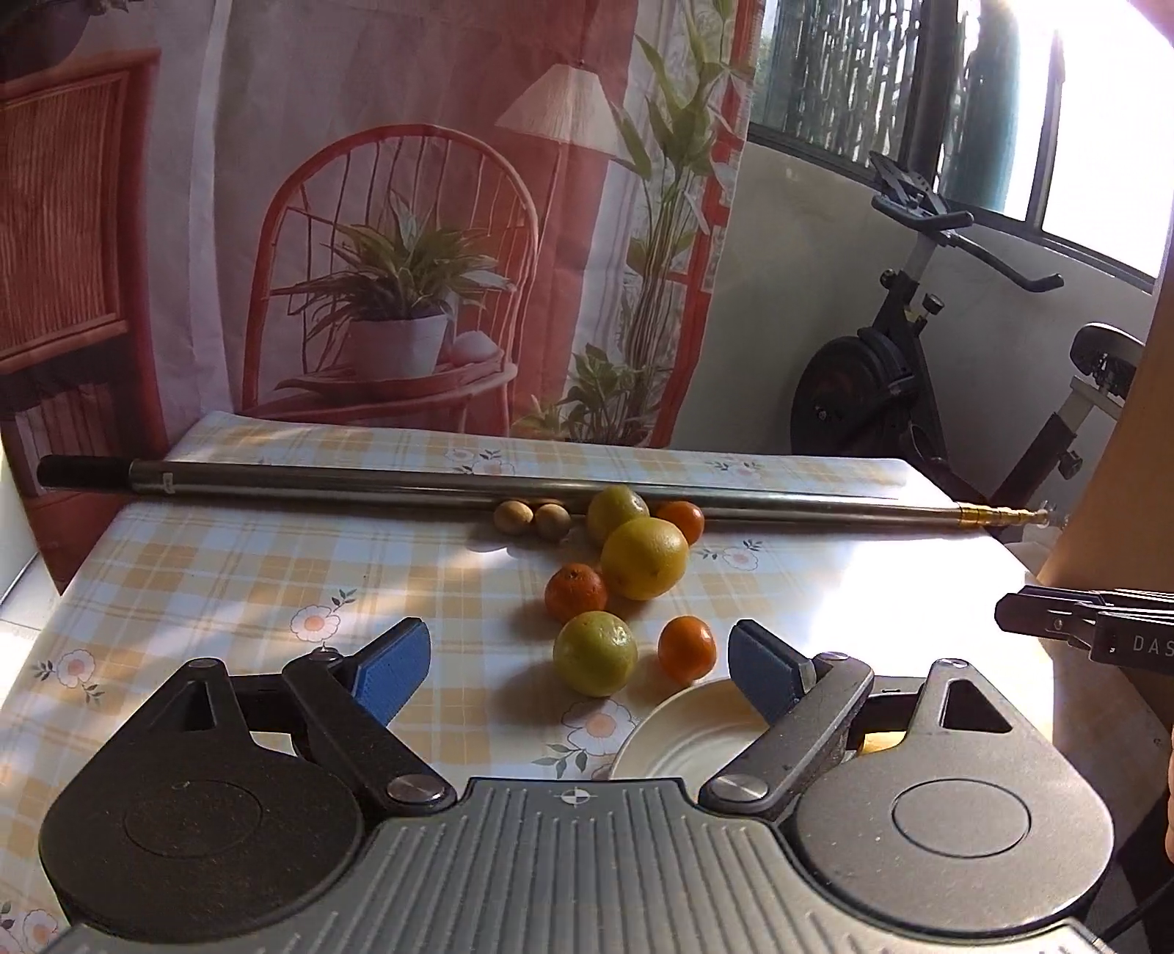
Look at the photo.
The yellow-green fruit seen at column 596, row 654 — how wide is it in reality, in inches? 1.7 inches
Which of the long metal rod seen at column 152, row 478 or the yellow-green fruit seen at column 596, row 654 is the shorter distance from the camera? the yellow-green fruit
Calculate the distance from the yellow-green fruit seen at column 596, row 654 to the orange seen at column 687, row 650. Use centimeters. 6.0 centimeters
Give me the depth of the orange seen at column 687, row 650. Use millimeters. 305 millimeters
